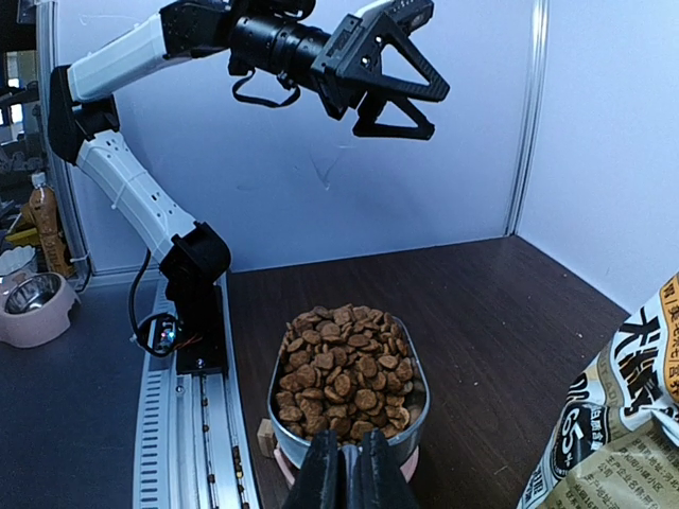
the spot at pixel <519, 346> depth from viewpoint (centimetres) ... 48.8
the spot at pixel <197, 245> vs the spot at pixel <487, 99> farther ... spot at pixel <487, 99>
viewer distance to the spot at pixel <471, 367> (centimetres) ... 45.3
the spot at pixel <184, 124> distance to camera (centimetres) ... 55.6
distance between the spot at pixel <487, 99> and the spot at pixel <591, 262> (centimetres) ... 43.3
the spot at pixel <308, 292> camera depth (centimetres) ... 60.4
measured depth of the spot at pixel <591, 262> (centimetres) ... 66.9
